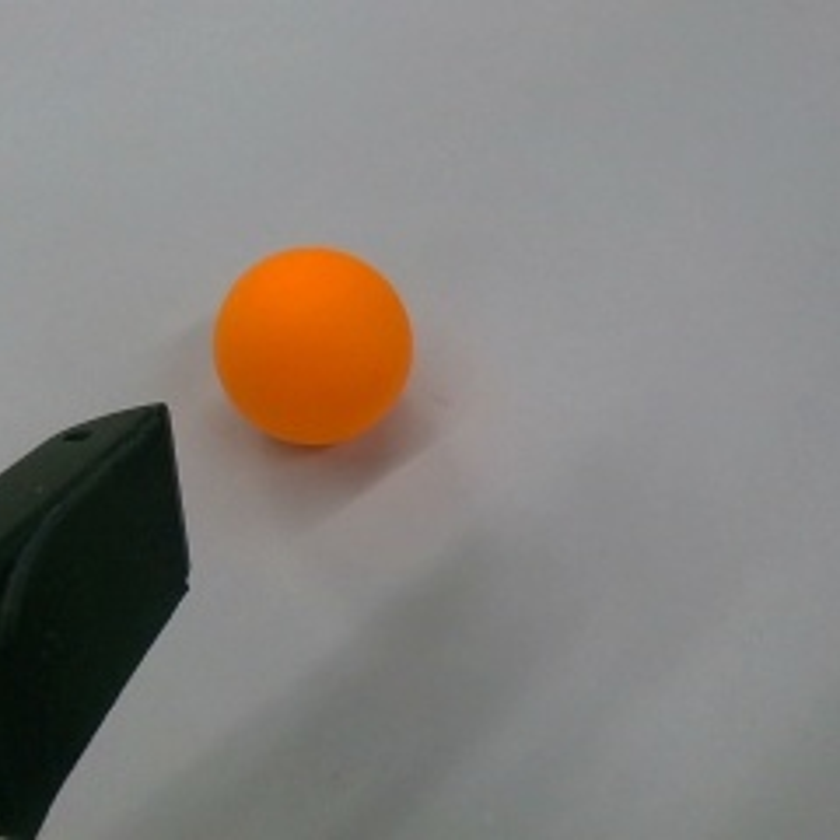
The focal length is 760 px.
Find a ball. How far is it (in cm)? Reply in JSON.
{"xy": [313, 348], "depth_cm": 14.4}
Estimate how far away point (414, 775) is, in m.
0.134
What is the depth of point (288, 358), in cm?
14.4
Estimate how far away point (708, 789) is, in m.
0.137
